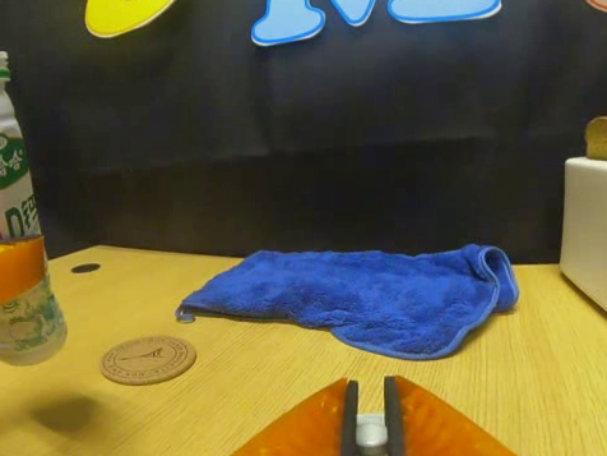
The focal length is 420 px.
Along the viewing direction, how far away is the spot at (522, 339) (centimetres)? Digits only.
30.5

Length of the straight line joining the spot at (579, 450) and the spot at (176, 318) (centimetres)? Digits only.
39.6

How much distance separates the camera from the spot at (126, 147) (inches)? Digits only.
26.4

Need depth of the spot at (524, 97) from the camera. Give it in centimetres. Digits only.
46.3

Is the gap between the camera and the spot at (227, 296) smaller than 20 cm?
no

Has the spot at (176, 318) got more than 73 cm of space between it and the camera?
no

